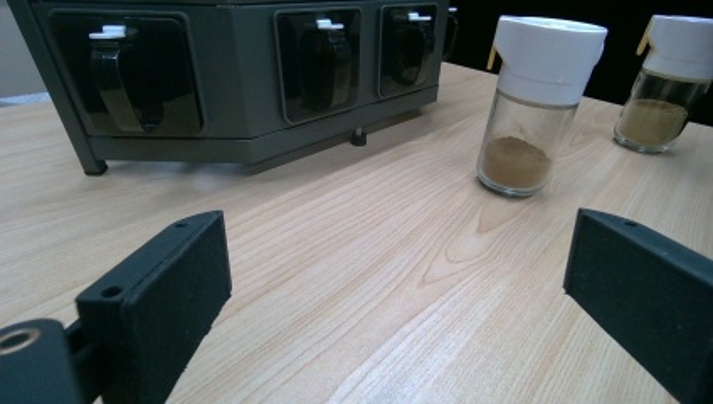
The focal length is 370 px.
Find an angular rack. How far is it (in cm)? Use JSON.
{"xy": [244, 127], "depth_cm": 26.6}
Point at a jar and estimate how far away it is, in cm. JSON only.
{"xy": [540, 105], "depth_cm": 23.9}
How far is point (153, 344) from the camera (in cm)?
6.3
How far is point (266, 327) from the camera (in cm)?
18.6
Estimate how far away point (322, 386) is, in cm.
16.2
